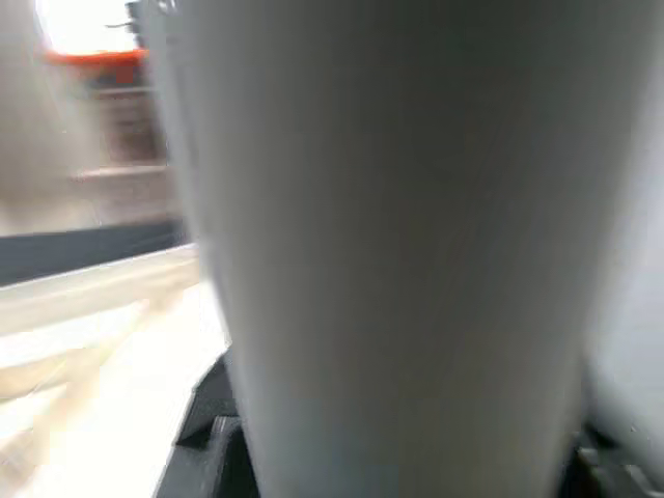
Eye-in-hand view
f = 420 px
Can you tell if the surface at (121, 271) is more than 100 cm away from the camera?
no
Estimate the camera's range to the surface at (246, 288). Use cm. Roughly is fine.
roughly 5 cm
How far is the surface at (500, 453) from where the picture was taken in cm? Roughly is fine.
roughly 6 cm
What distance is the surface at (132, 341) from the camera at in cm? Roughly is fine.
roughly 38 cm
